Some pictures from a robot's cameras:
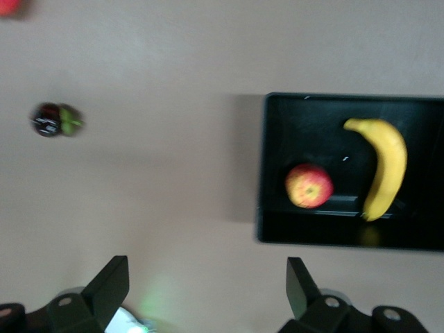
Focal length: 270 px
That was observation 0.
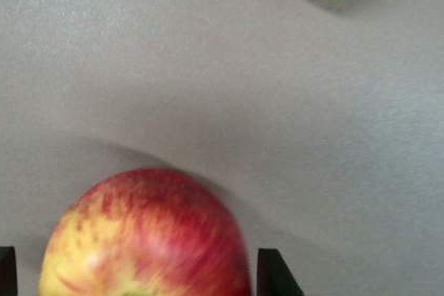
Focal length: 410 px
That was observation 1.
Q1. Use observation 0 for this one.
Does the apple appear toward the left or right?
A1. Right.

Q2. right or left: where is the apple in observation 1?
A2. Left.

